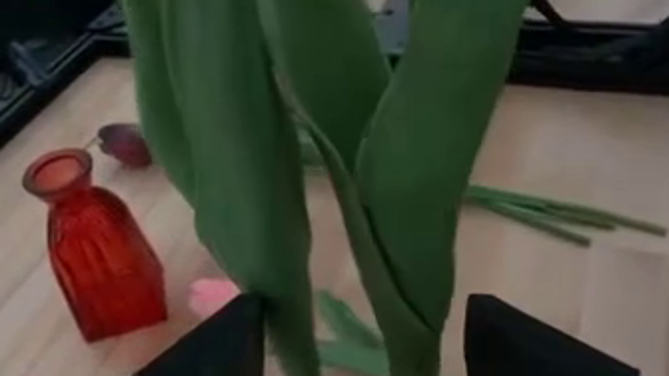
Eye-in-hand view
If a sideways scanning beam hits the broad green leaf at (x=314, y=13) after the red vase at (x=104, y=263), is it travelling toward the right or left?
right

Treated as a south-up map, would the red vase at (x=104, y=263) lie to the south of the broad green leaf at (x=314, y=13)?
no

A robot reported the broad green leaf at (x=314, y=13) as the less distant object compared with the red vase at (x=104, y=263). Was that report accurate?
yes

Which side of the photo, top or bottom, should a crop start from so that the red vase at (x=104, y=263) disappears before the broad green leaf at (x=314, y=13)?
bottom

If one person said the broad green leaf at (x=314, y=13) is left of the red vase at (x=104, y=263) and another said the red vase at (x=104, y=263) is left of the broad green leaf at (x=314, y=13), which claim would be right, the first claim or the second claim?
the second claim

